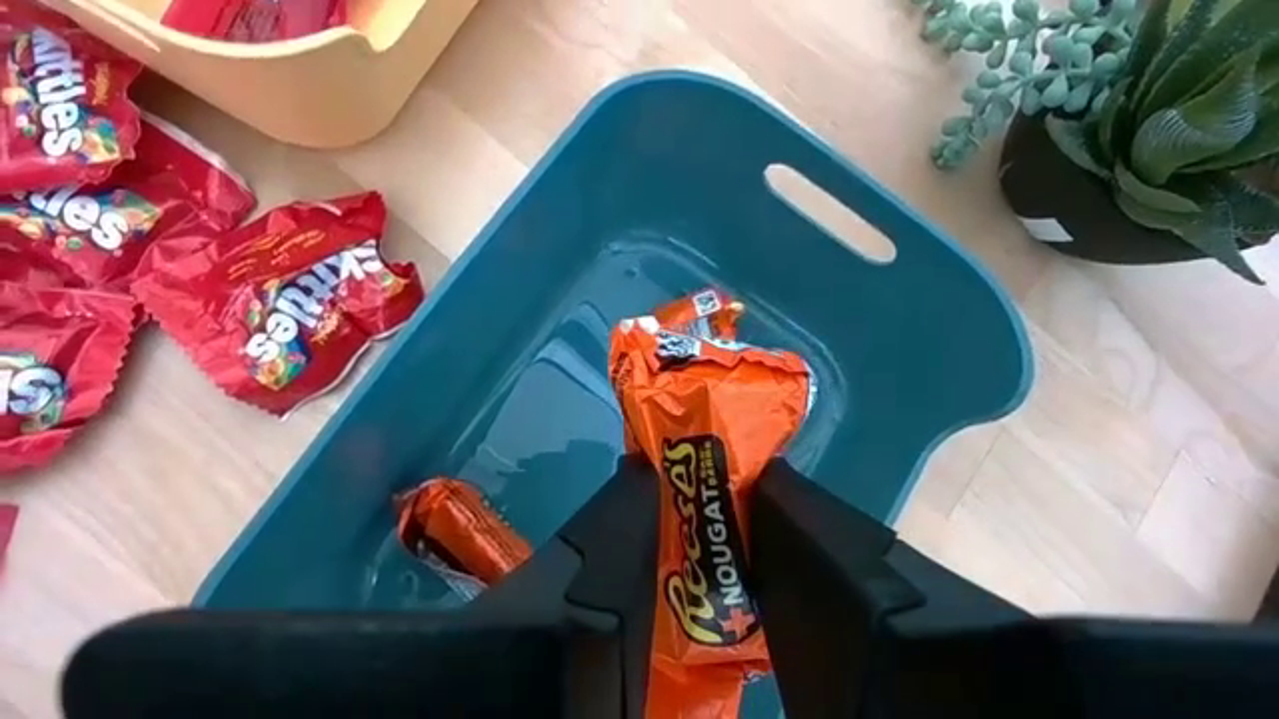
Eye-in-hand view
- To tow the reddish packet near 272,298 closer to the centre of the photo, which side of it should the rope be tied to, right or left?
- Right
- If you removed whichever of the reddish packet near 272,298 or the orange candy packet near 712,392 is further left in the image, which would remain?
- The orange candy packet
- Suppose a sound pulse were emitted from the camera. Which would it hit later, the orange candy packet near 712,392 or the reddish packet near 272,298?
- The reddish packet
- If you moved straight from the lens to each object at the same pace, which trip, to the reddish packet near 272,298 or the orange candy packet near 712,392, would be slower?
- The reddish packet
